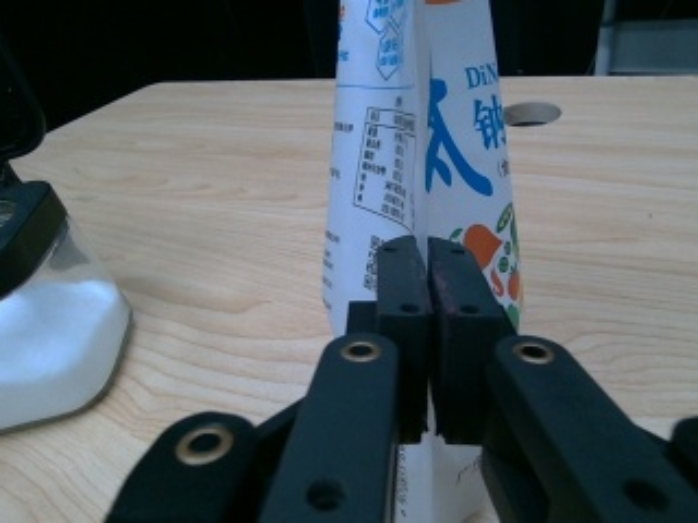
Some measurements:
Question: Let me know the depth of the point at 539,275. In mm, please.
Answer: 220 mm

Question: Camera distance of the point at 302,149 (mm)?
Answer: 397 mm

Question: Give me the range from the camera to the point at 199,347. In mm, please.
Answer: 233 mm

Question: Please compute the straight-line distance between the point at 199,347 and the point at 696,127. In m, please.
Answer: 0.333 m

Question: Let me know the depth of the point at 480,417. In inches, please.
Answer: 3.1 in

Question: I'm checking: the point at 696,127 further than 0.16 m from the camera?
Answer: Yes

